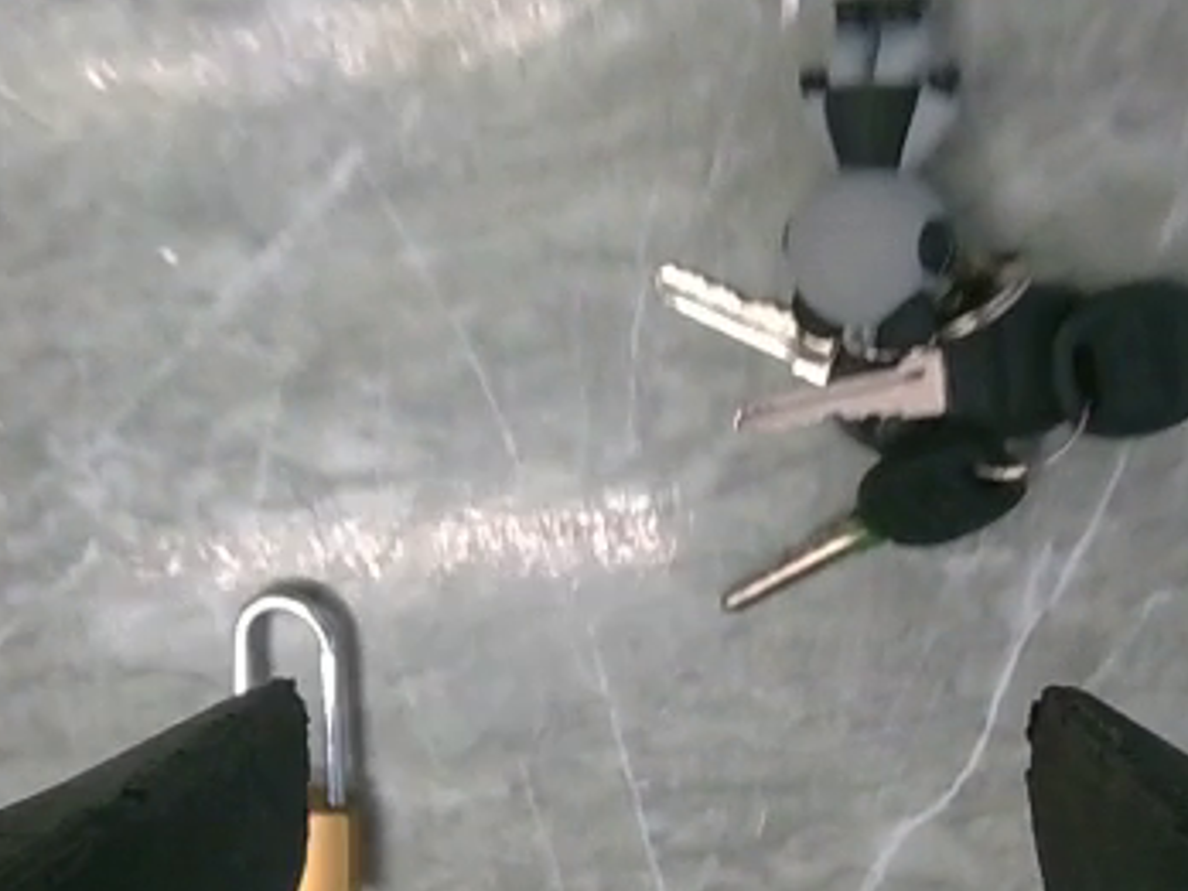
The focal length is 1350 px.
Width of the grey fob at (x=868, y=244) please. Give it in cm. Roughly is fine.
3 cm
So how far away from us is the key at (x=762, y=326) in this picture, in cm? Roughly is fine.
25 cm
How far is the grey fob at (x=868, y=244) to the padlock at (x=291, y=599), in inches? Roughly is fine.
6 in
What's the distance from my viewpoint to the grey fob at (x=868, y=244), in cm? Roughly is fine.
22 cm
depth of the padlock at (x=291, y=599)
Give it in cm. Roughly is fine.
28 cm
